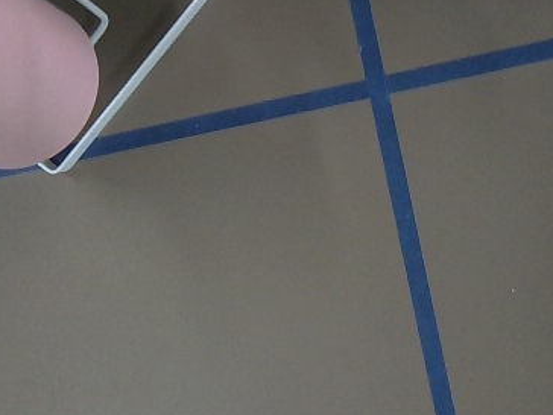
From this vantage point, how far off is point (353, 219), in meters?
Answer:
0.36
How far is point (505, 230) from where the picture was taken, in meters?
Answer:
0.36
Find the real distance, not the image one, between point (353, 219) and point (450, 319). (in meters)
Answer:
0.07
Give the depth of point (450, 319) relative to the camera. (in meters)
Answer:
0.37
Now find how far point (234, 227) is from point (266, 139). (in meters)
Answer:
0.05
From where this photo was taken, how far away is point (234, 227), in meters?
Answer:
0.37
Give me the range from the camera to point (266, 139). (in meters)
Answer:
0.36
